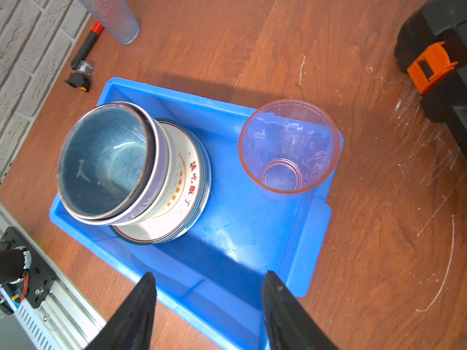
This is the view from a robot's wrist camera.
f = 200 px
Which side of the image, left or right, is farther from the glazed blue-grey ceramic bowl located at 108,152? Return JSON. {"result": "right"}
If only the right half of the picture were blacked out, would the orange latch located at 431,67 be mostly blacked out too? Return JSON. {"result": "yes"}
